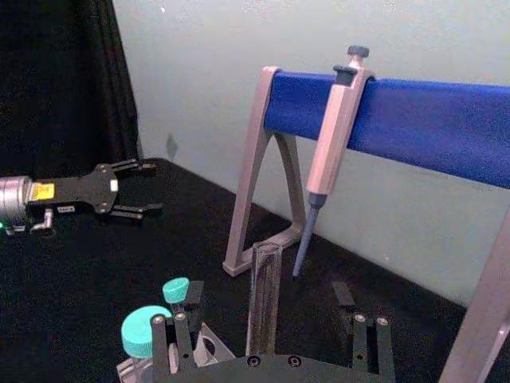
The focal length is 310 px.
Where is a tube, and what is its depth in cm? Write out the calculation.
Position in the image: (266, 274)
Edges: (249, 298), (278, 301)
Size in the image = √((278 − 249)² + (301 − 298)²) = 29 px
Actual size ≈ 1.8 cm
Depth = focal length × actual size ÷ size in the image = 310 × 1.8 ÷ 29 = 19.2 cm
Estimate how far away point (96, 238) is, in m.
0.535
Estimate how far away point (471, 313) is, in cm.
23.2
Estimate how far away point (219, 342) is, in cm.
26.0
